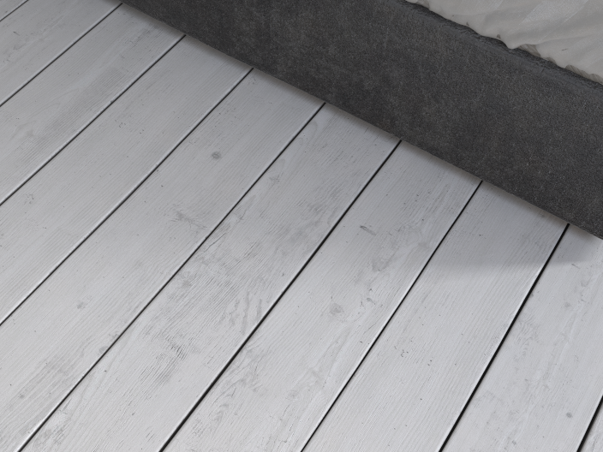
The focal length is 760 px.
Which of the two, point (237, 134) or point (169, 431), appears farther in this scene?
point (237, 134)

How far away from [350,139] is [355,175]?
0.09 m

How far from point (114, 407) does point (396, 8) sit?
2.52ft

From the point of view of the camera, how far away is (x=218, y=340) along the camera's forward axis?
4.01ft

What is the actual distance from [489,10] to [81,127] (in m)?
0.79

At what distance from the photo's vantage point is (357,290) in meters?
1.29

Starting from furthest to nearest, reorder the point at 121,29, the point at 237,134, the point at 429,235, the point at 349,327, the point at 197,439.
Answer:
the point at 121,29, the point at 237,134, the point at 429,235, the point at 349,327, the point at 197,439

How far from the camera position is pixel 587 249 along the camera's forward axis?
4.47ft

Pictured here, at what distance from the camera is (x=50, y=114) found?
1.48m

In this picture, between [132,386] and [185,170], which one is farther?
[185,170]

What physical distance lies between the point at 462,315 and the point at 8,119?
3.06 ft

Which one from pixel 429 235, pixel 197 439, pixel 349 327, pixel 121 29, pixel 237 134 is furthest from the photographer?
pixel 121 29

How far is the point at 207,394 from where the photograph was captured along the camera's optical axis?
1.17 m

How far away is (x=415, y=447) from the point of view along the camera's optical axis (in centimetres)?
114

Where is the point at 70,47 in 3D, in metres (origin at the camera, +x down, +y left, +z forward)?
(-0.37, 0.49, 1.60)

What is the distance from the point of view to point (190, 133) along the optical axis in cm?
147

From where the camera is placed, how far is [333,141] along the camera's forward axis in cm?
148

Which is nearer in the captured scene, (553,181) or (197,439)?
(197,439)

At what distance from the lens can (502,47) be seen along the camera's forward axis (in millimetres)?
1181

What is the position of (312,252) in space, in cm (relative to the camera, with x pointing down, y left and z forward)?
(5, -2, 133)

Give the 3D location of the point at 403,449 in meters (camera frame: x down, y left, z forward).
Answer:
(0.34, -0.15, 1.13)

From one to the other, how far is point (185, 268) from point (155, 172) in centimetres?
22

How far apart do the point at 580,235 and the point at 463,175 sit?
23cm
